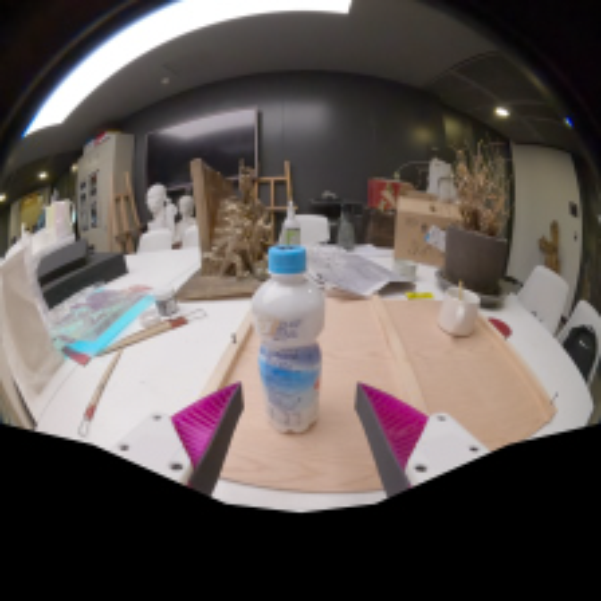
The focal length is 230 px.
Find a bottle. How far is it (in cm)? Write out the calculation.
Location: (288, 344)
Opposite edges: (261, 339), (315, 339)
Size in the image = 315 - 261 = 54 px
True size ≈ 4.5 cm
Depth = focal length * true size / size in the image = 230 * 4.5 / 54 = 19.2 cm
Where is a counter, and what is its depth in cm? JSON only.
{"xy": [457, 376], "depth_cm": 30.5}
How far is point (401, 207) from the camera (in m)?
0.848
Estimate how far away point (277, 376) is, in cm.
20.1
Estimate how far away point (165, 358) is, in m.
0.359
